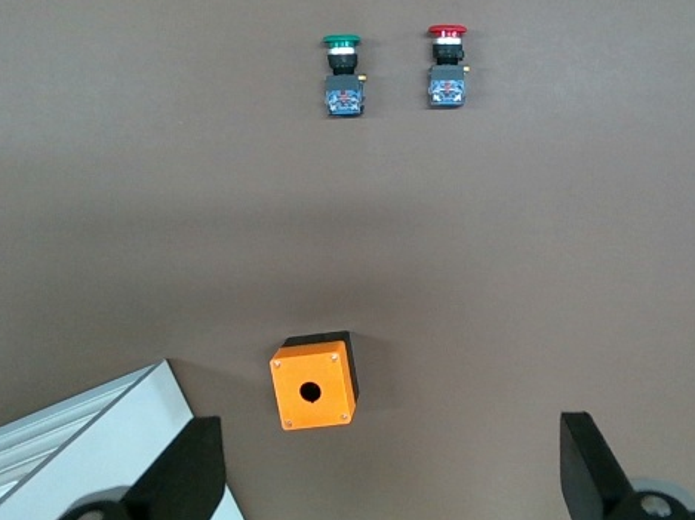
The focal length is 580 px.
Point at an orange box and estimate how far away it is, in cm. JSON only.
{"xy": [313, 368], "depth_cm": 57.6}
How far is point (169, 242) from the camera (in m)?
0.62
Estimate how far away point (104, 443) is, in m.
0.50
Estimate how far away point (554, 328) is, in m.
0.63
